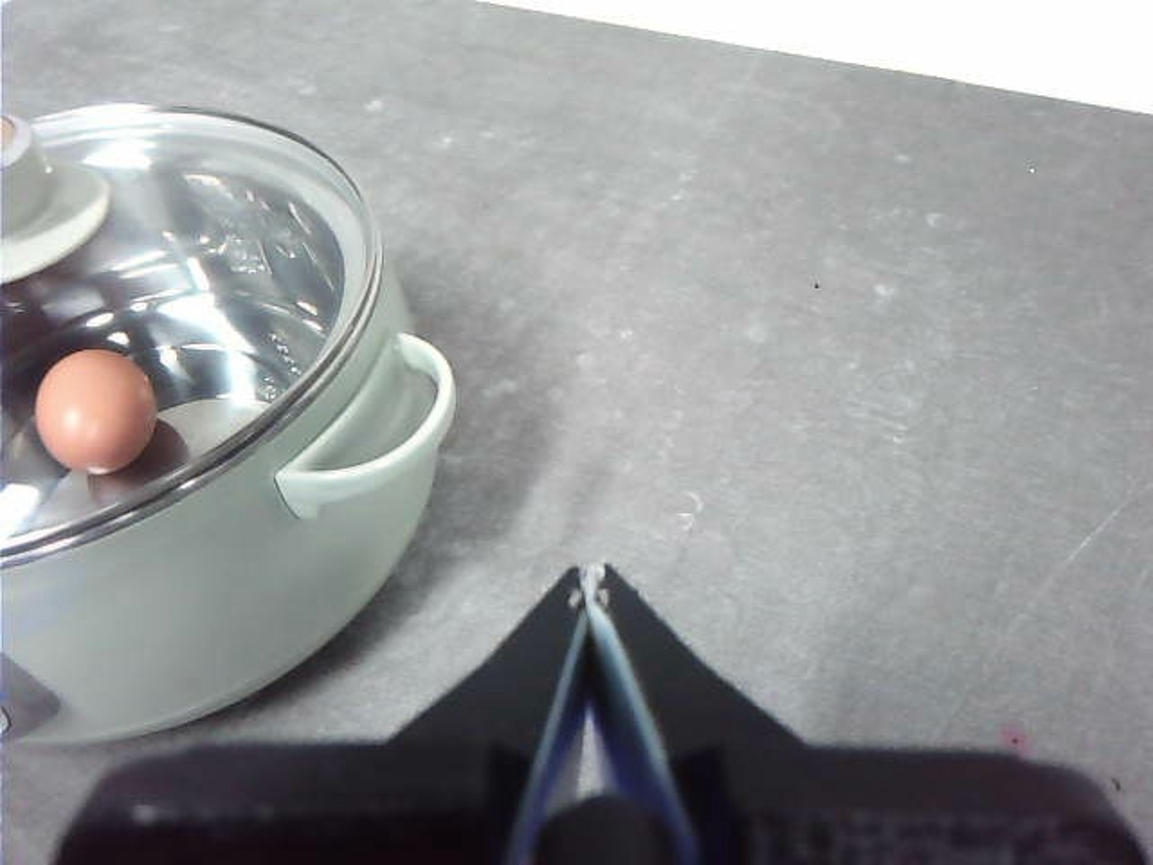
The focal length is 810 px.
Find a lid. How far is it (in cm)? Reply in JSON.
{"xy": [213, 256], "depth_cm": 38.5}
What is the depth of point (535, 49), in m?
0.691
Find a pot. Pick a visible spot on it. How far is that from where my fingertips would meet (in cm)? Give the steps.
Where the fingertips would meet: at (590, 586), depth ≈ 13.4 cm
Pot: at (173, 581), depth ≈ 25.1 cm
Ahead = object depth − fingertip depth = 25.1 − 13.4 = 11.7 cm
Right of the fingertips ≈ -12.8 cm
Down from the fingertips ≈ 2.1 cm
Total distance = √(ahead² + right² + down²) = √(11.7² + (-12.8)² + 2.1²) = 17.5 cm
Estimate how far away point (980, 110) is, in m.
0.613
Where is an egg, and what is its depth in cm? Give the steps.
Position in the image: (94, 397)
Edges: (96, 350), (96, 473)
Span in pixels = 473 − 350 = 123 px
True span ≈ 5.0 cm
Depth = focal length × true span / span in pixels = 810 × 5.0 / 123 = 32.9 cm
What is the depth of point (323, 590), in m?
0.299
